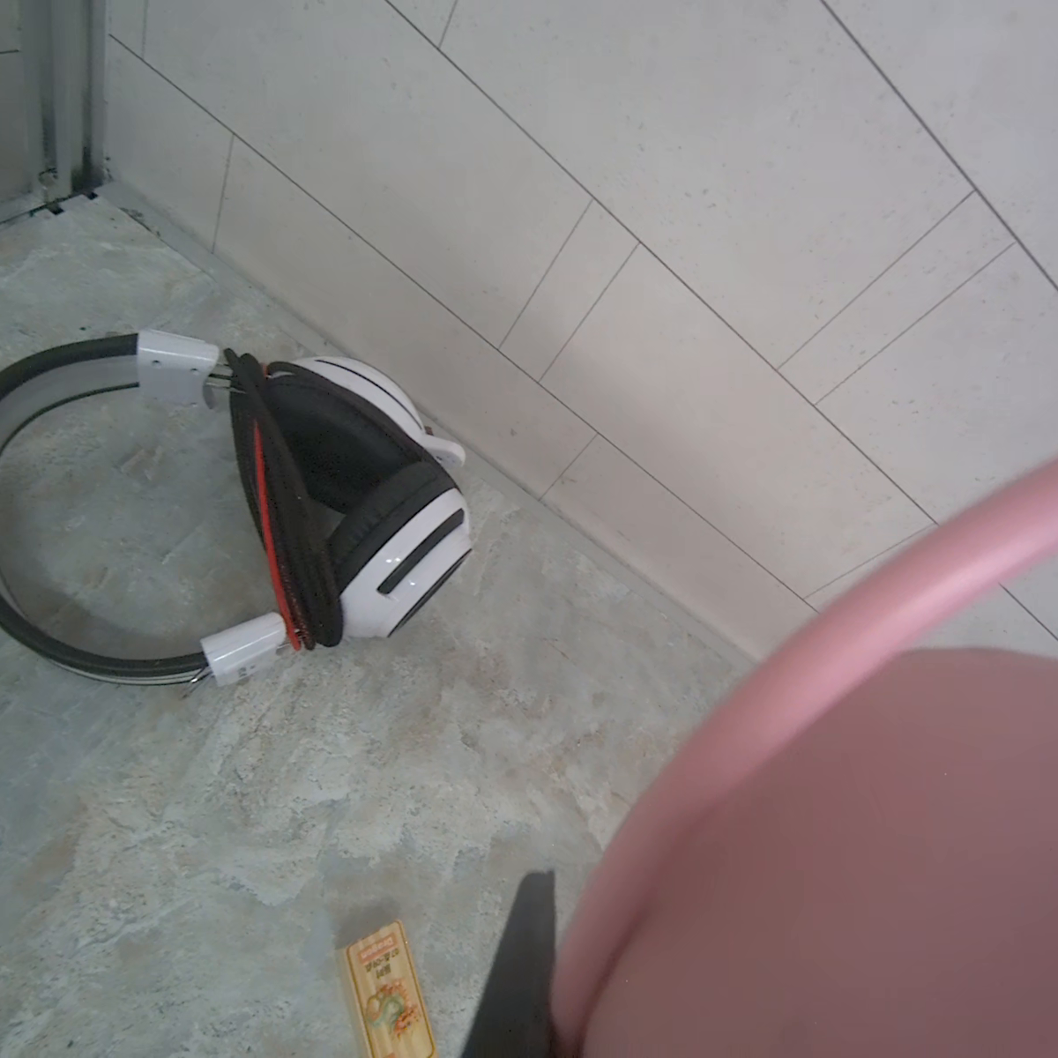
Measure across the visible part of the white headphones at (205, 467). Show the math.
True size ≈ 15.5 cm
Edges: (205, 342), (205, 674)
Size in pixels = 674 − 342 = 332 px
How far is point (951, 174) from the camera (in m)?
0.32
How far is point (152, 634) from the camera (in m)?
0.30
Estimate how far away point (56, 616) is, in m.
0.28
